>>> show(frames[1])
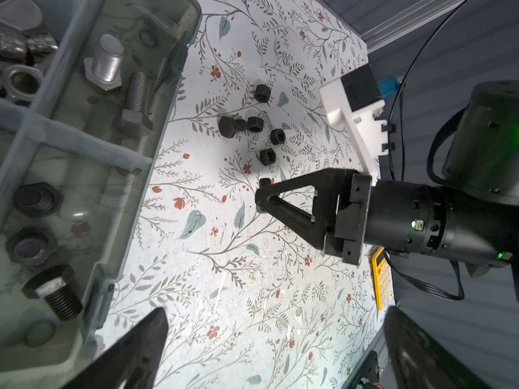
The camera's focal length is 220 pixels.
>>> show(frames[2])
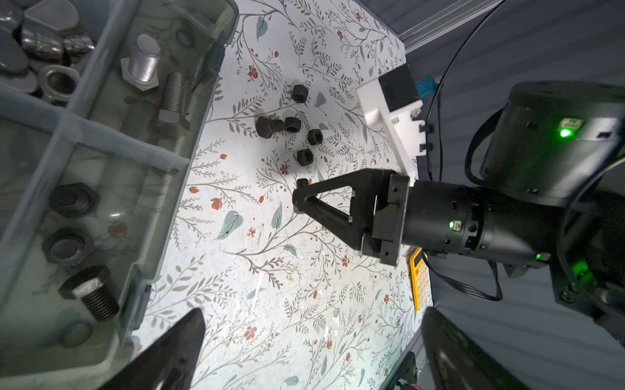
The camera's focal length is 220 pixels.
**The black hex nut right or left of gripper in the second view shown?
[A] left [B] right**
[A] left

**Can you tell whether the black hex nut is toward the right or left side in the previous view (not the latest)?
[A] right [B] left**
[B] left

